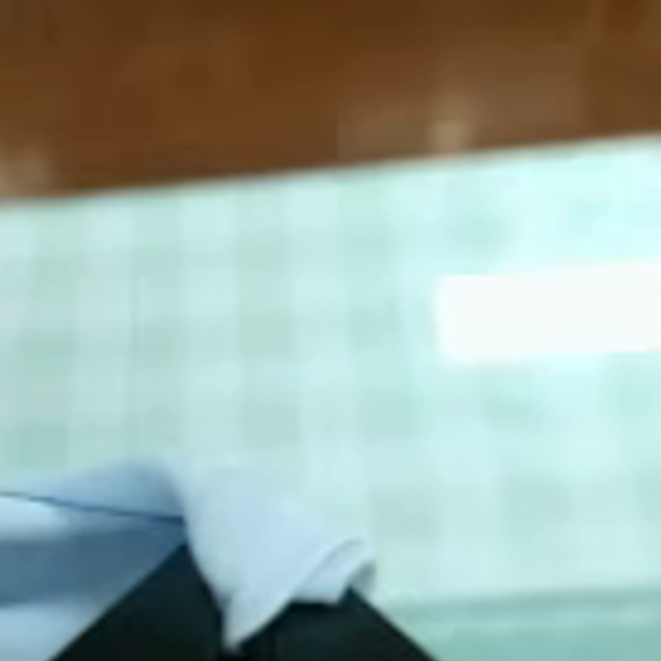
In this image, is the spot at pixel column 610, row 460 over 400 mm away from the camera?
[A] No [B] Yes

B

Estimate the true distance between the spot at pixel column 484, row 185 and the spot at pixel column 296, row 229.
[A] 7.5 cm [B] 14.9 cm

B

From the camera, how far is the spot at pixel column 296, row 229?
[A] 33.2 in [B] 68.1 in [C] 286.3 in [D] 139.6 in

A

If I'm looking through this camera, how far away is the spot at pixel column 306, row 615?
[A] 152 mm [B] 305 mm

A

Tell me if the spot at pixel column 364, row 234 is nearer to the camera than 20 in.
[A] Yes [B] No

B

